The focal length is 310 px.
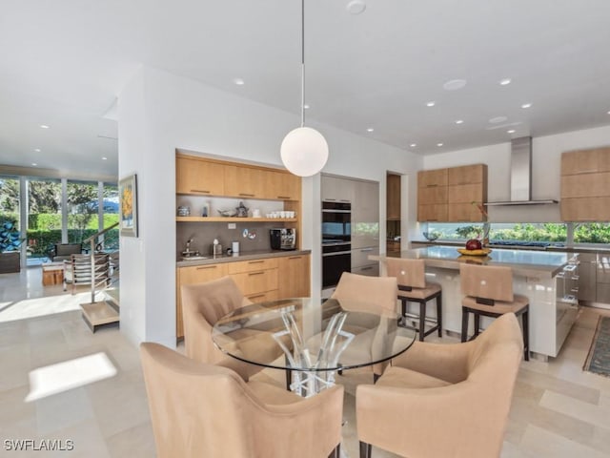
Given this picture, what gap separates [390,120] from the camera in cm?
475

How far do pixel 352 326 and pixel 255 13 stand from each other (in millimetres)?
2402

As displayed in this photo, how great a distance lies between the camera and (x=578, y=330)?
378 cm

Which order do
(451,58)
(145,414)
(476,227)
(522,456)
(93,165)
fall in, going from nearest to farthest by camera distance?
(522,456), (145,414), (451,58), (476,227), (93,165)

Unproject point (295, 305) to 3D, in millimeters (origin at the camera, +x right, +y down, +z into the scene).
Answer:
(-77, 651, 2611)

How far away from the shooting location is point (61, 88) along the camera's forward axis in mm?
3672

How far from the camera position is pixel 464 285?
296cm

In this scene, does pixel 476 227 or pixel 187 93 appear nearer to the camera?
pixel 187 93

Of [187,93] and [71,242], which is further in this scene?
[71,242]

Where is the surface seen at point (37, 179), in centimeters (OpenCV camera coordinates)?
(-761, -140, 876)

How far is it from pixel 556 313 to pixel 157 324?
12.8ft

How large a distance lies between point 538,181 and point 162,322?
21.9 ft

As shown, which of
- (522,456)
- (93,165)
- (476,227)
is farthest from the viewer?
(93,165)

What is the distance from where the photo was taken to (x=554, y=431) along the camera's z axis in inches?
77.1

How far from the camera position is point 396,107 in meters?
4.20

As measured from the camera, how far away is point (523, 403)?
2270 millimetres

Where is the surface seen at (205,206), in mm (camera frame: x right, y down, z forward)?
(-1308, -294, 4039)

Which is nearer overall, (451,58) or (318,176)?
(451,58)

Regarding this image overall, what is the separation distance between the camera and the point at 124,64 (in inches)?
121

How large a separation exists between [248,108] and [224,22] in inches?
60.2

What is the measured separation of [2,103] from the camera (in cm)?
412

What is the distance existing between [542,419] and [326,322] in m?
1.58

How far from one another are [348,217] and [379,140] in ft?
5.62
